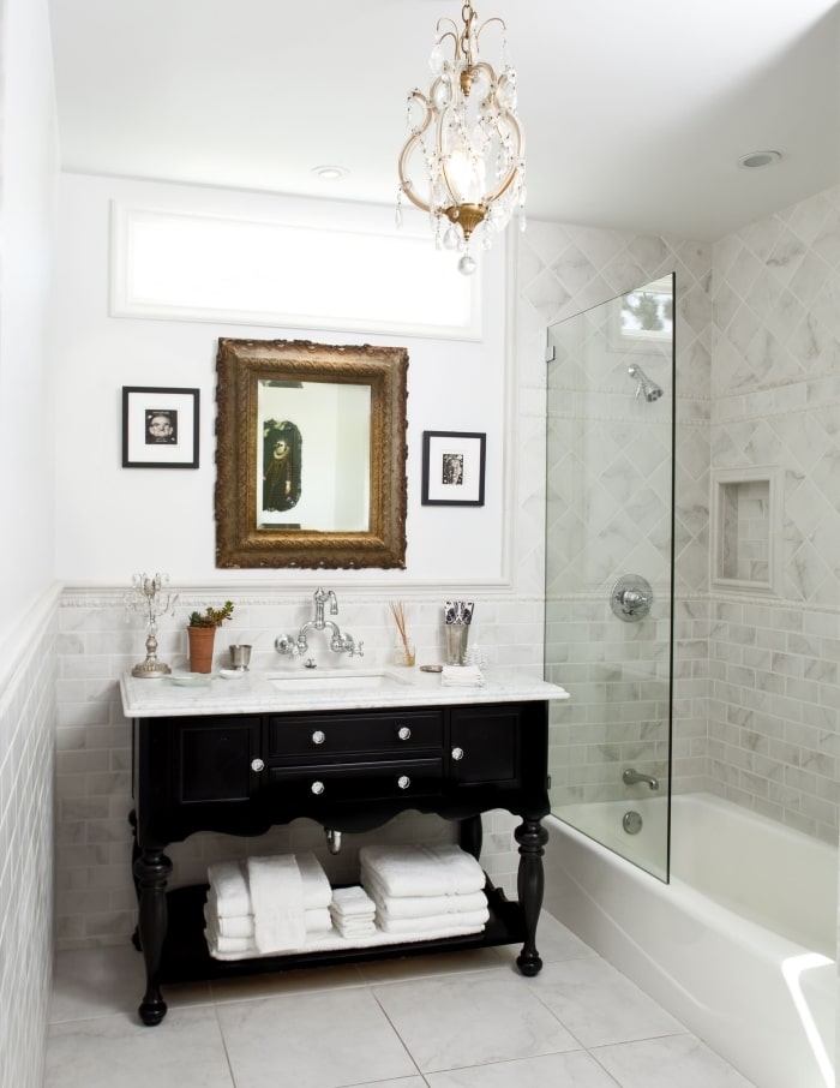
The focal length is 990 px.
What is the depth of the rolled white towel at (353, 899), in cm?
293.6
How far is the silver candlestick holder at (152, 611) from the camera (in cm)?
324.2
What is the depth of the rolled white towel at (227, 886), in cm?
281.6
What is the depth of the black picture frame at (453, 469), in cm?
360.4
